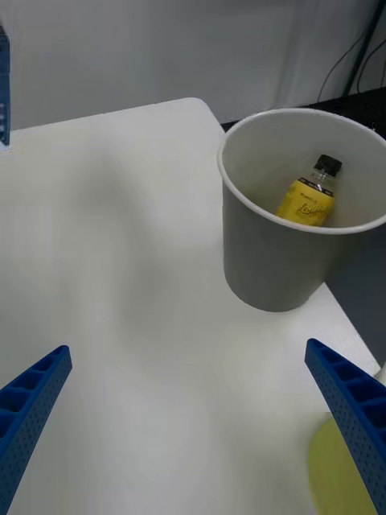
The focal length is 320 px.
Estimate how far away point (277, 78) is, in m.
1.90
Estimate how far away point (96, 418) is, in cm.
41.0
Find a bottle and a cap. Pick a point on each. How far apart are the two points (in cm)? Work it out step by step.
Bottle: pixel (314, 197), depth ≈ 41.3 cm
Cap: pixel (325, 163), depth ≈ 42.0 cm
Gap across the image ≈ 5.0 cm
Depth gap = 42.0 - 41.3 = 0.7 cm
Straight-line distance = √(gap across the image² + depth gap²) = √(5.0² + 0.7²) = 5.0 cm
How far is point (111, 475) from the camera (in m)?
0.37
